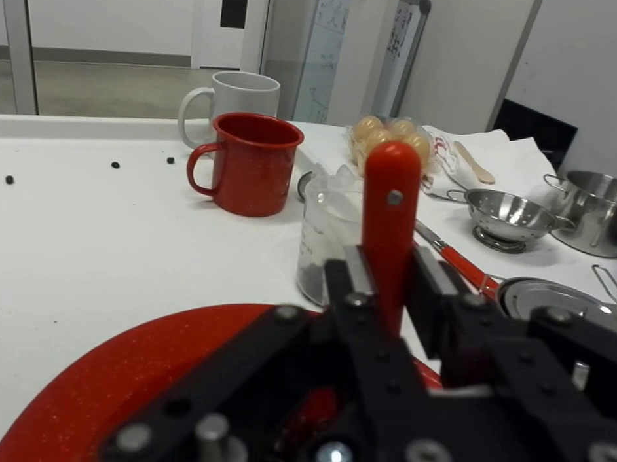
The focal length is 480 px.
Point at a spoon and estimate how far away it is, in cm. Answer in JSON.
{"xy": [392, 207], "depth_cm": 15.8}
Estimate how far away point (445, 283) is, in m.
0.14
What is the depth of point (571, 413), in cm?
8.1
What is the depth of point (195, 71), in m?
3.29
